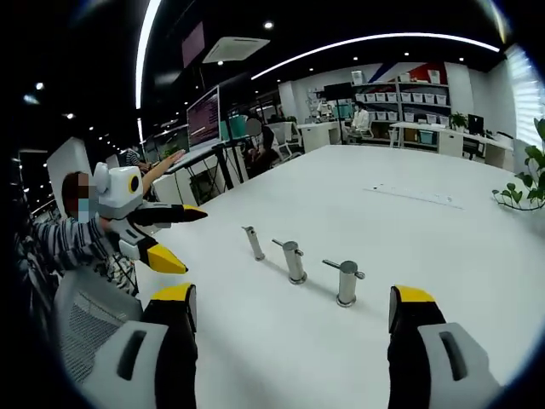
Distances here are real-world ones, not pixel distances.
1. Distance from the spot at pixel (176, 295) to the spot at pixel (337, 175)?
Approximately 0.573 m.
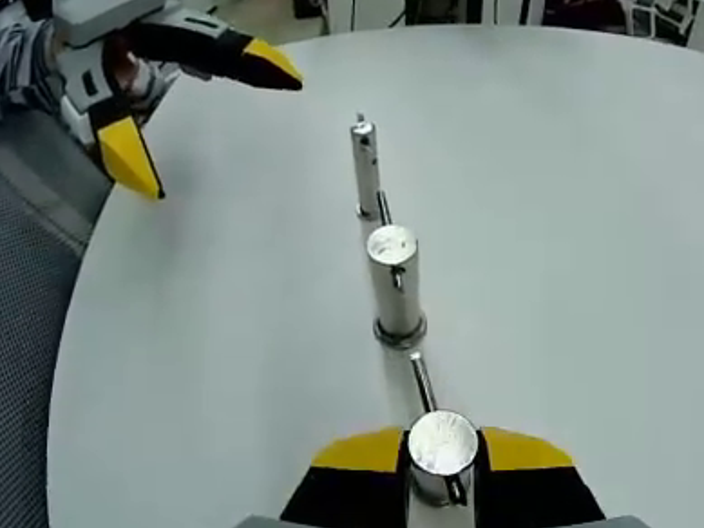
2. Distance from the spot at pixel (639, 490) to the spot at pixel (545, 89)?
Approximately 0.371 m.
